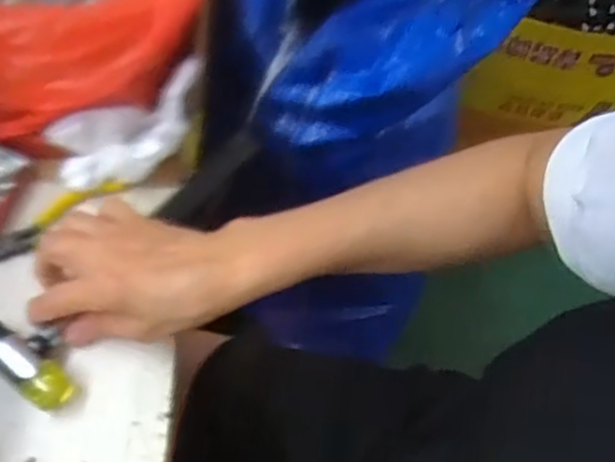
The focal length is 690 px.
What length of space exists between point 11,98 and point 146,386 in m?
0.21

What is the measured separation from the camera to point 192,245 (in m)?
0.40

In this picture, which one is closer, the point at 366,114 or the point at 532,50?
the point at 366,114

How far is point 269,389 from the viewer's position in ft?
1.91

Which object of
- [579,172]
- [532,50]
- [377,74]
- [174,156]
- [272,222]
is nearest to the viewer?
[579,172]

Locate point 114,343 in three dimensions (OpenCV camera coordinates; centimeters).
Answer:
(-11.8, 6.8, 42.1)

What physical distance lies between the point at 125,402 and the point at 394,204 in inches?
7.72

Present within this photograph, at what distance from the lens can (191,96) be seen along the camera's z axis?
47.4 cm

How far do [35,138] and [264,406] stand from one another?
281 millimetres

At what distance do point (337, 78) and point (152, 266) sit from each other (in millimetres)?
241

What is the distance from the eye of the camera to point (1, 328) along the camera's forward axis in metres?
0.41

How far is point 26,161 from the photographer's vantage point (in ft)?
1.57

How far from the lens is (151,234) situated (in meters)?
0.41

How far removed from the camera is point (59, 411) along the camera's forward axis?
0.40 m

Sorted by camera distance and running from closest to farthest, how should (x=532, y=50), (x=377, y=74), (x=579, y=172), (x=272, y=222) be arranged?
(x=579, y=172), (x=272, y=222), (x=377, y=74), (x=532, y=50)

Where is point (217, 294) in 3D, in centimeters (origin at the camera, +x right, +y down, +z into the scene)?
(-5.1, 3.5, 39.1)

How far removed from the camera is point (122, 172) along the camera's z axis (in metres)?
0.47

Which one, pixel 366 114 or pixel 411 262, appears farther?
pixel 366 114

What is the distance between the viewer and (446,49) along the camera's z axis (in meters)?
0.54

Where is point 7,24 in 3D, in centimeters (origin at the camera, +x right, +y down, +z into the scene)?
(-19.0, -13.0, 41.6)

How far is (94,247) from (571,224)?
25.6cm

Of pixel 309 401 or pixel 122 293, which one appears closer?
pixel 122 293

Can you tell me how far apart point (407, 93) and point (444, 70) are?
0.03 m
